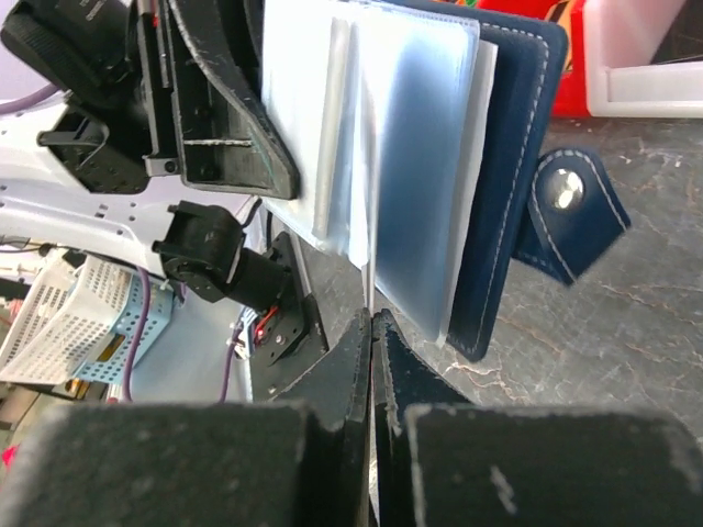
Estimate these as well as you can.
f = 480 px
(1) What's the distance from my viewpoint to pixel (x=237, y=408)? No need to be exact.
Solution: 3 centimetres
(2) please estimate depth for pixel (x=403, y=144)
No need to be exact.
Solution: 14 centimetres
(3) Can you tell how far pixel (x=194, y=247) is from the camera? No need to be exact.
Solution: 49 centimetres
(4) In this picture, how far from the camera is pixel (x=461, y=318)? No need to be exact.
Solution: 15 centimetres
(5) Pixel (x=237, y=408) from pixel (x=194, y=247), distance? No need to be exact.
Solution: 48 centimetres
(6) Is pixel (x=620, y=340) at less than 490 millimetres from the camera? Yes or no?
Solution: yes
